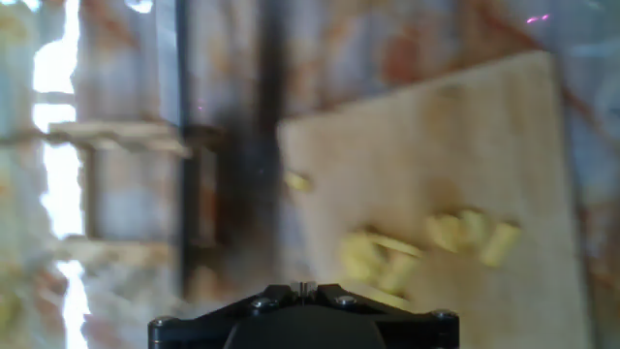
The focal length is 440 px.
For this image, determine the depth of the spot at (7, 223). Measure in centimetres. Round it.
35
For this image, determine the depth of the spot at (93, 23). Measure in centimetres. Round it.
32
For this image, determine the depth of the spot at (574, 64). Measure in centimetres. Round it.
27
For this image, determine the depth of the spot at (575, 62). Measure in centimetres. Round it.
27
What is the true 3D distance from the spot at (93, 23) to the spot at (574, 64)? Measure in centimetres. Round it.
33
